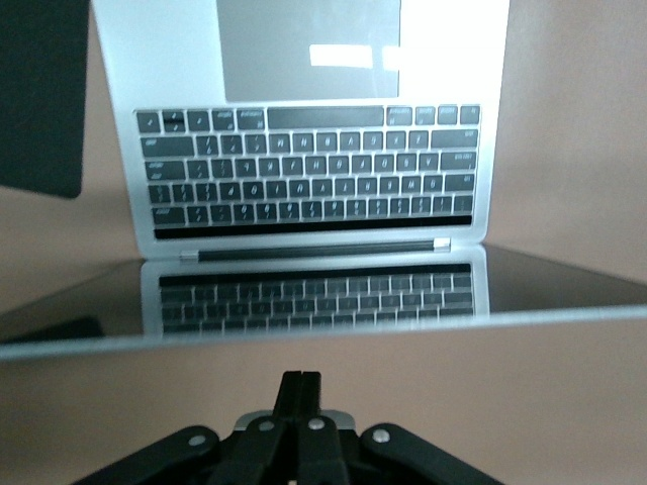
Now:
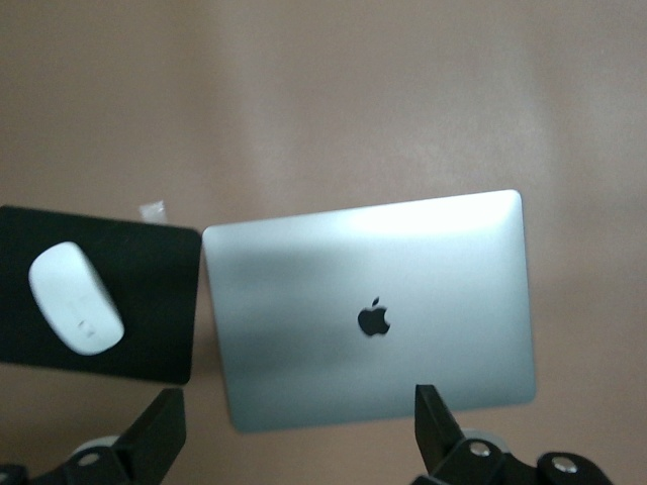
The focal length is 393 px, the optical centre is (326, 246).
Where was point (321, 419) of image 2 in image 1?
[246, 249]
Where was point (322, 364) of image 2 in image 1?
[250, 181]
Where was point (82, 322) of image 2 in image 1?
out of view
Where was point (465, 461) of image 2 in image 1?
on the gripper
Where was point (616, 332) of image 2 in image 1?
[579, 173]
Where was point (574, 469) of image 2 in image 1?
on the gripper
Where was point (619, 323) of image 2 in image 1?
[585, 163]
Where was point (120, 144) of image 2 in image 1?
out of view
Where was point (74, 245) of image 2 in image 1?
out of view
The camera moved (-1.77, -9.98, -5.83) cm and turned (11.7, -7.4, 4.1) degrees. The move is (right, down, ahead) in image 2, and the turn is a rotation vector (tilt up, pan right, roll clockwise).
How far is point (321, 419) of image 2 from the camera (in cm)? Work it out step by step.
Same point in image 1: (246, 249)
Lens distortion: small
Corrected for the turn = (246, 249) rotated by (-11.7, 7.4, -4.1) degrees = (300, 334)
Parallax in y = 334 − 419 = -85 px
Pixels from centre = 334 − 246 = 88 px
Depth = (focal length × move down − pixels from centre × move ahead) / parallax = (393 × (-9.98) − 88 × (-5.83)) / (-85) = (-3922.14 − (-513.04)) / (-85) = -3409.1 / (-85) = 40.1 cm
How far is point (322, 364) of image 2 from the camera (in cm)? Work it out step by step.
Same point in image 1: (250, 181)
Lens distortion: small
Corrected for the turn = (250, 181) rotated by (-11.7, 7.4, -4.1) degrees = (301, 266)
Parallax in y = 266 − 364 = -98 px
Pixels from centre = 266 − 246 = 20 px
Depth = (focal length × move down − pixels from centre × move ahead) / parallax = (393 × (-9.98) − 20 × (-5.83)) / (-98) = (-3922.14 − (-116.6)) / (-98) = -3805.54 / (-98) = 38.8 cm
